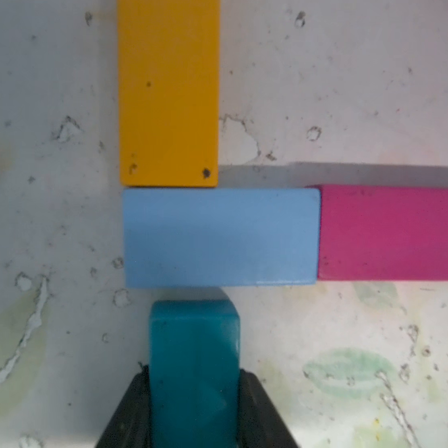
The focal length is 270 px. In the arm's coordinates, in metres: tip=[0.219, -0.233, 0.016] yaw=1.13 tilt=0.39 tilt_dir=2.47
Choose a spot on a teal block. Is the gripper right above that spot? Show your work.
Teal block: at (194, 366)
Going straight down, the gripper lands at: (196, 370)
Offset right in the picture ≈ -0.001 m
Offset up in the picture ≈ 0.009 m
Picture right, in the arm's axes = (cos(yaw), sin(yaw)) = (cos(1.13), sin(1.13)) = (0.427, 0.904)
Picture up, in the arm's axes = (-sin(yaw), cos(yaw)) = (-0.904, 0.427)
Move = offset right · picture right + offset up · picture up = -0.001 · (0.427, 0.904) + 0.009 · (-0.904, 0.427) = (-0.009, 0.003) m
Target = tip + move = (0.219, -0.233) + (-0.009, 0.003) = (0.210, -0.230) m
Length of the move = √((-0.009)² + 0.003²) = 0.009 m
Lined up (within 0.02 m)? 0.009 < 0.02, so yes
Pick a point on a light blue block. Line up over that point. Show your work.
Light blue block: at (221, 238)
Going straight down, the gripper lands at: (196, 370)
Offset right in the picture ≈ 0.007 m
Offset up in the picture ≈ 0.045 m
Picture right, in the arm's axes = (cos(yaw), sin(yaw)) = (cos(1.13), sin(1.13)) = (0.427, 0.904)
Picture up, in the arm's axes = (-sin(yaw), cos(yaw)) = (-0.904, 0.427)
Move = offset right · picture right + offset up · picture up = 0.007 · (0.427, 0.904) + 0.045 · (-0.904, 0.427) = (-0.038, 0.026) m
Target = tip + move = (0.219, -0.233) + (-0.038, 0.026) = (0.181, -0.207) m
Length of the move = √((-0.038)² + 0.026²) = 0.046 m
Lined up already (within 0.02 m)? 0.046 ≥ 0.02, so no
